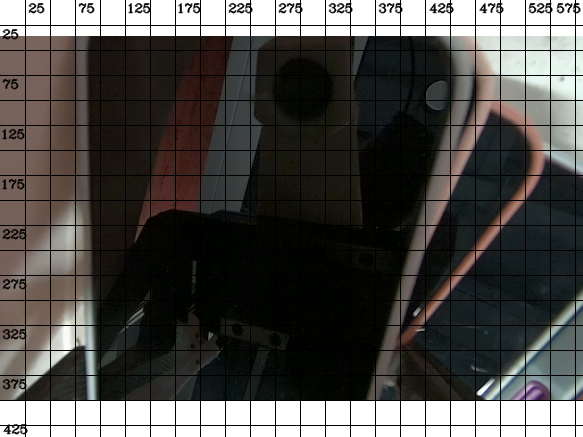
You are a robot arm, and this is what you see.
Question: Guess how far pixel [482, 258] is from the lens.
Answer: About 3.8 in

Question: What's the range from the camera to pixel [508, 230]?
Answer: About 3.7 in

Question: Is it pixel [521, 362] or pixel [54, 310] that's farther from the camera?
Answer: Pixel [521, 362]

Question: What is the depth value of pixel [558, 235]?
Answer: About 3.7 in

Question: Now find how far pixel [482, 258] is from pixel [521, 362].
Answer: About 1.5 in

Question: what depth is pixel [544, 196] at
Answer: About 3.5 in

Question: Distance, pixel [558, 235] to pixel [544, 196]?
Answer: About 0.5 in

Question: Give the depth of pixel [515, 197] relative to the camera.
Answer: About 3.3 in

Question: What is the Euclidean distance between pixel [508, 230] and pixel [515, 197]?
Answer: About 0.5 in

